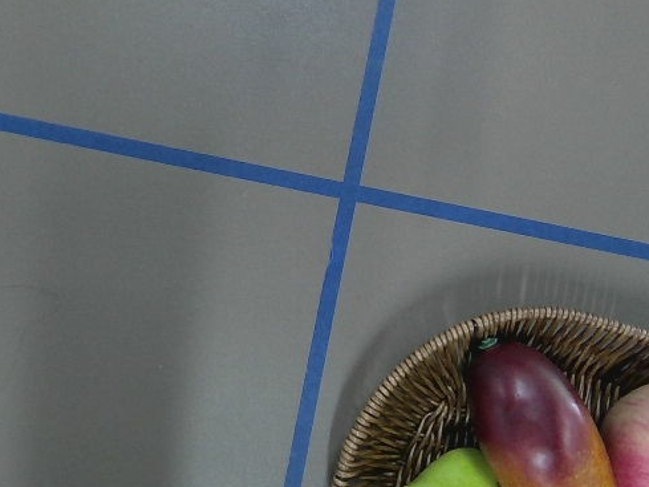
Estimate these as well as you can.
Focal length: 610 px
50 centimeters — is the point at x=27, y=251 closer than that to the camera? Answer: Yes
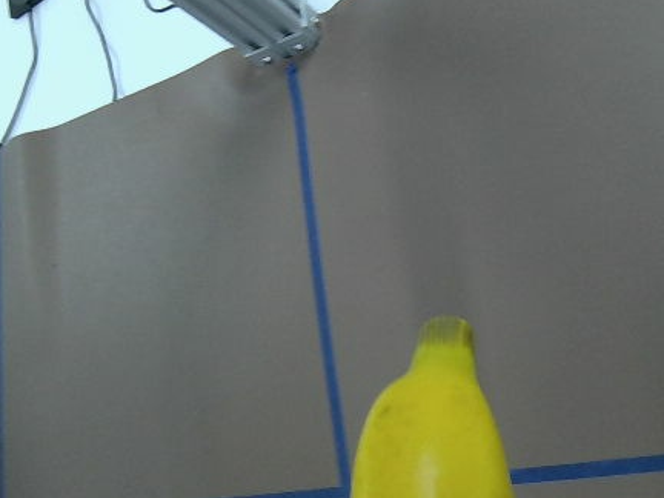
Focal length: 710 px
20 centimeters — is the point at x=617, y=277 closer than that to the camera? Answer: No
